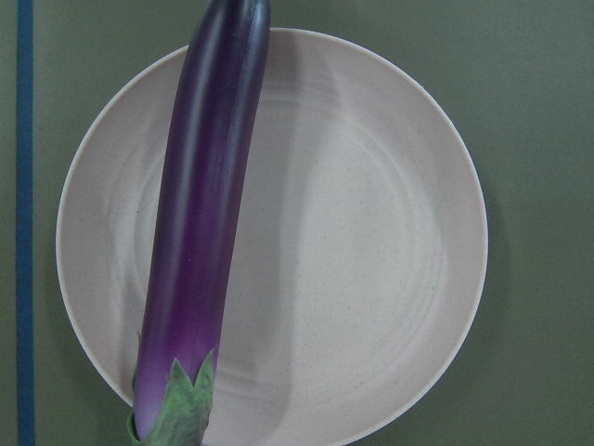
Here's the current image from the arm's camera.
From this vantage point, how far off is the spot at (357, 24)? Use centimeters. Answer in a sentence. Along the camera's viewing axis, the spot at (357, 24) is 27.3 cm out.
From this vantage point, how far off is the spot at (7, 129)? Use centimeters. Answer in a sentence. Along the camera's viewing axis, the spot at (7, 129) is 26.3 cm out.
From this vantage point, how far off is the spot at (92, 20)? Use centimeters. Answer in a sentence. Along the camera's viewing axis, the spot at (92, 20) is 27.1 cm out.
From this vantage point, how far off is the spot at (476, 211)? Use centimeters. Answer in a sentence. Along the camera's viewing axis, the spot at (476, 211) is 23.6 cm out.
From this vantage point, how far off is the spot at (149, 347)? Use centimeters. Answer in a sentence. Along the camera's viewing axis, the spot at (149, 347) is 19.4 cm out.
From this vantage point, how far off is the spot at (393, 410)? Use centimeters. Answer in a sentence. Along the camera's viewing axis, the spot at (393, 410) is 22.3 cm out.
